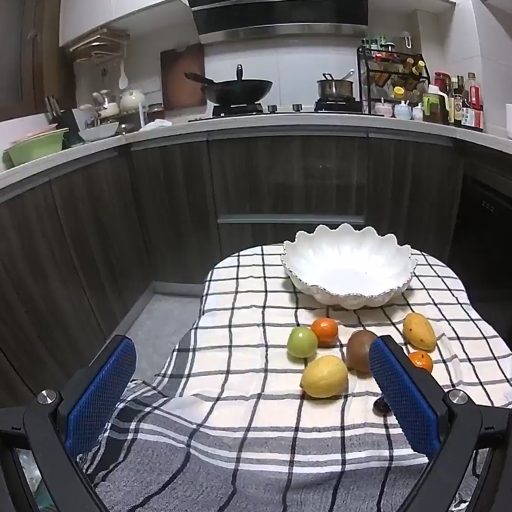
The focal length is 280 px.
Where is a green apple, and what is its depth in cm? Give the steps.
Position in the image: (302, 341)
Endpoints: (300, 358), (305, 327)
Size in the image = √((305 - 300)² + (358 - 327)²) = 31 px
True size ≈ 4.7 cm
Distance from the camera = focal length · true size / size in the image = 280 · 4.7 / 31 = 42.5 cm
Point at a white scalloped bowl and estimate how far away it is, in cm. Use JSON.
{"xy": [346, 266], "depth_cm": 63.2}
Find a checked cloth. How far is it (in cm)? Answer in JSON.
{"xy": [221, 447], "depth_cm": 28.0}
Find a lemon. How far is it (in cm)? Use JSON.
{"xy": [325, 377], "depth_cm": 32.2}
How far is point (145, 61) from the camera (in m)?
1.313
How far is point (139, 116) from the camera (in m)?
1.340
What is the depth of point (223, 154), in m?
1.018
